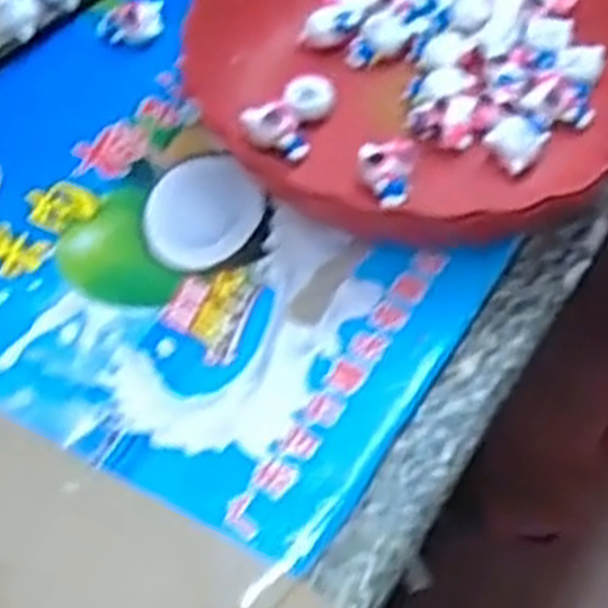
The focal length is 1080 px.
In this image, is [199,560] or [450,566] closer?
[199,560]

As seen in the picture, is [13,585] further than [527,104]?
No

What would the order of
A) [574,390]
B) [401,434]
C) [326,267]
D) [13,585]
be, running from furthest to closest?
[574,390]
[326,267]
[401,434]
[13,585]

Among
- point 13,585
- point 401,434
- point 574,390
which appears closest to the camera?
point 13,585

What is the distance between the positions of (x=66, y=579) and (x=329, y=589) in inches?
3.94

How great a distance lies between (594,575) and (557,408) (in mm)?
251

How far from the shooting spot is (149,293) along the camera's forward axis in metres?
0.51

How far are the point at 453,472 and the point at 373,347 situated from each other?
0.07 metres

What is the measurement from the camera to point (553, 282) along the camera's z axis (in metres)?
0.53

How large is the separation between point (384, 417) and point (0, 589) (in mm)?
166

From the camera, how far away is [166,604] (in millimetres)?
420

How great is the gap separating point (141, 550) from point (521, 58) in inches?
12.62

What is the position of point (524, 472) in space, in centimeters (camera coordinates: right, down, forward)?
(21.0, 16.1, 103.0)

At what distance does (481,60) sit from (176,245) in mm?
196

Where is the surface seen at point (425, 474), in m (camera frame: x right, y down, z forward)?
(0.052, 0.072, 0.461)

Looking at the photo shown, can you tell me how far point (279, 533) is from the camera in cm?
43.8

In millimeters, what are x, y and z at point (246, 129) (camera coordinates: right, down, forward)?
(-28, -87, 538)

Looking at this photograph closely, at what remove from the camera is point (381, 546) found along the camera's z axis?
0.44 metres

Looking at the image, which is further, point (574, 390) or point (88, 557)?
point (574, 390)

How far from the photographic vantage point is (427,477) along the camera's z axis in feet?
1.51

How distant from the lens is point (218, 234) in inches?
20.84

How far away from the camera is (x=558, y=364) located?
99.6 centimetres

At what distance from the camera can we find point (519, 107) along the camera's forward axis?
550 millimetres
